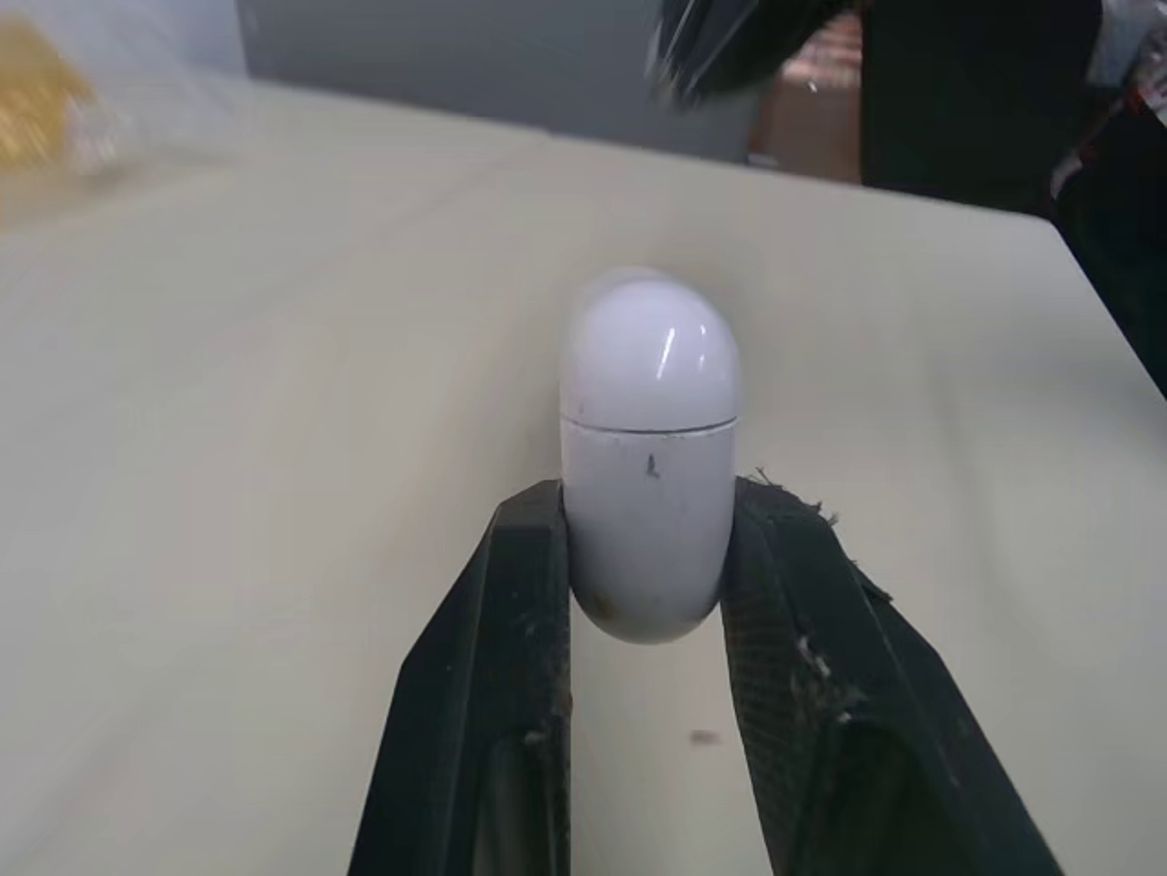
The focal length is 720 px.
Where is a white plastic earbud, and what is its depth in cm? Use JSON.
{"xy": [650, 384], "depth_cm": 7.4}
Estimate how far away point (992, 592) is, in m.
0.207
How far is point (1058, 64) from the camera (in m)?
0.853
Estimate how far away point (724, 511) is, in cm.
8.0
